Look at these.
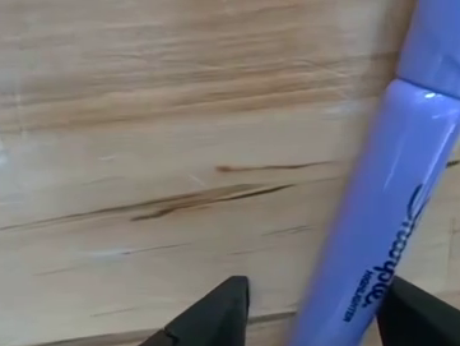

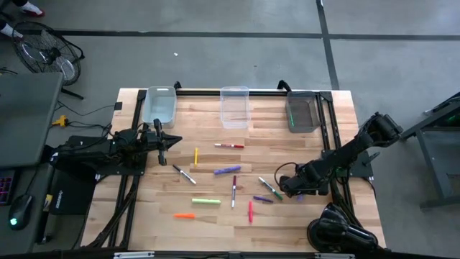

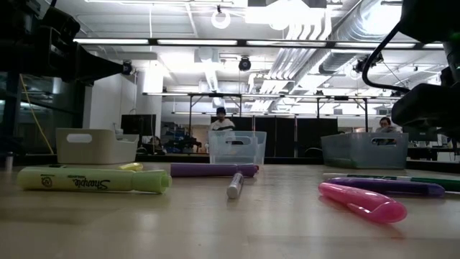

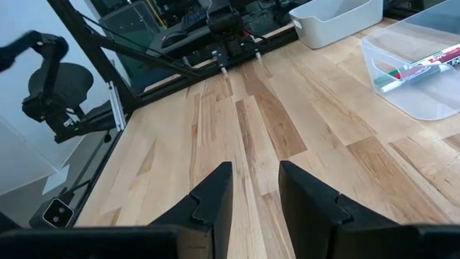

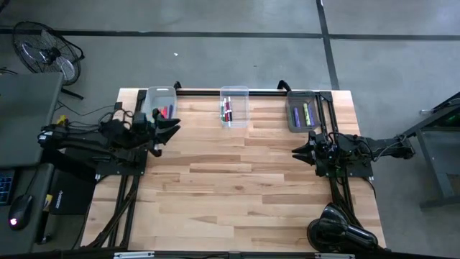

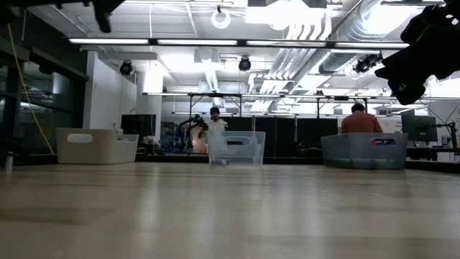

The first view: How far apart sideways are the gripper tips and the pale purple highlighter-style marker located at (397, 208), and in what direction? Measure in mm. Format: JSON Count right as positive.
{"right_mm": 14}
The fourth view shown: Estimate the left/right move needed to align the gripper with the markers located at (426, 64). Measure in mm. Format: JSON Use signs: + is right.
{"right_mm": 276}
